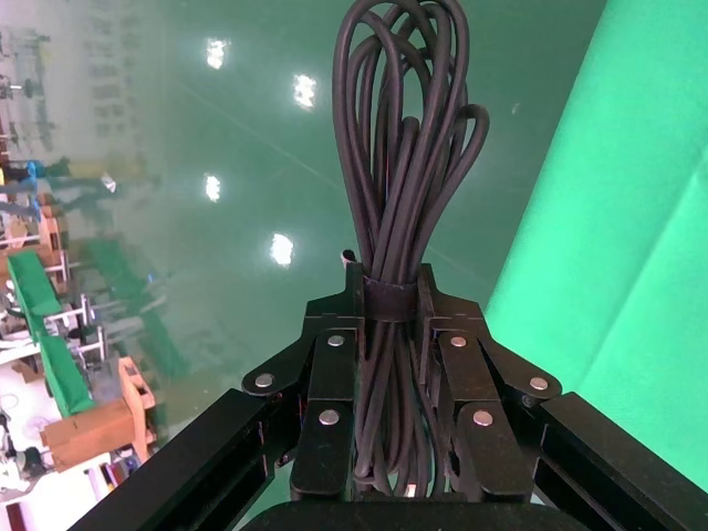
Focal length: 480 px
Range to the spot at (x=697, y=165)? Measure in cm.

~33.1 cm

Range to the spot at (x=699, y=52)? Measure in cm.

~31.7 cm

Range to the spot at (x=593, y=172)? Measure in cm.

~38.7 cm

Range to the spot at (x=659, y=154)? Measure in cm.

~34.7 cm

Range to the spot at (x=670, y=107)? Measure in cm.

~33.6 cm

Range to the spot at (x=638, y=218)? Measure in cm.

~36.7 cm

